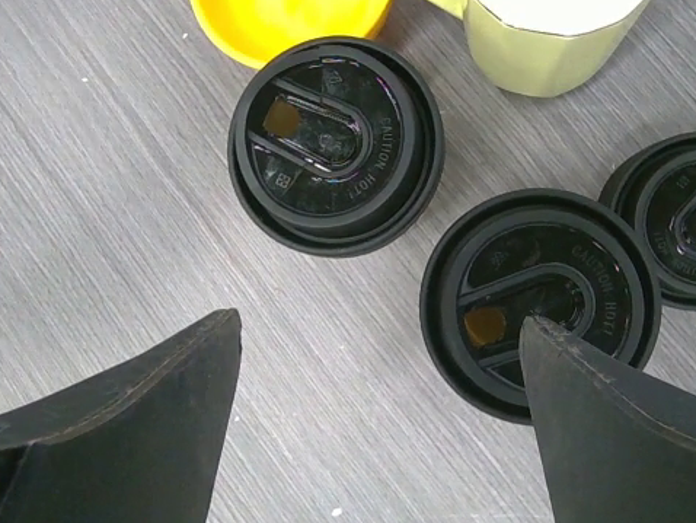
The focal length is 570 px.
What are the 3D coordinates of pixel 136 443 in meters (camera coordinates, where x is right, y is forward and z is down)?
(-0.033, 0.092, 0.029)

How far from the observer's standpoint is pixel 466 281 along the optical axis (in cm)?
20.4

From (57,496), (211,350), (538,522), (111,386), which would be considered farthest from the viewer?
(538,522)

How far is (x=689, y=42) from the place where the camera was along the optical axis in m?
0.302

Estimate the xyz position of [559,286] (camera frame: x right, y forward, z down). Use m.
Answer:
(0.076, 0.199, 0.009)

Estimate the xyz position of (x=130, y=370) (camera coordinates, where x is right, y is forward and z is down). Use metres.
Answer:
(-0.039, 0.106, 0.020)

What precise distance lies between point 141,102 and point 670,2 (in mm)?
322

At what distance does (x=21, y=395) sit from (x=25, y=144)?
0.536 ft

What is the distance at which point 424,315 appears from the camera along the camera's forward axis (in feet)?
0.709

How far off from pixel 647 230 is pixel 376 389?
0.170 m

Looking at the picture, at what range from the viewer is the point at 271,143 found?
222 mm

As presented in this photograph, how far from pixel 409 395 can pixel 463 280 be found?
14.3cm

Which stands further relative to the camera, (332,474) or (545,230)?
(332,474)

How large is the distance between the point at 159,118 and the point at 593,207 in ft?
0.904

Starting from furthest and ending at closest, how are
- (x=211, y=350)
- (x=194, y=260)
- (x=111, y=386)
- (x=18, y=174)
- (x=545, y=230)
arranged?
(x=18, y=174) > (x=194, y=260) > (x=545, y=230) > (x=211, y=350) > (x=111, y=386)

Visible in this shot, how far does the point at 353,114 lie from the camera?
21.5cm

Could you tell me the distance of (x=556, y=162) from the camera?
1.033 feet

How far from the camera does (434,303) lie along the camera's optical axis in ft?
0.704

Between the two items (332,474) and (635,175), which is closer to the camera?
(635,175)

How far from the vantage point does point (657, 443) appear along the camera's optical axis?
0.238 feet

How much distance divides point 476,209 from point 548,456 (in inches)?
4.42

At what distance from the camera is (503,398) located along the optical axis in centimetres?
19.9

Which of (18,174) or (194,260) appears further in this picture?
(18,174)
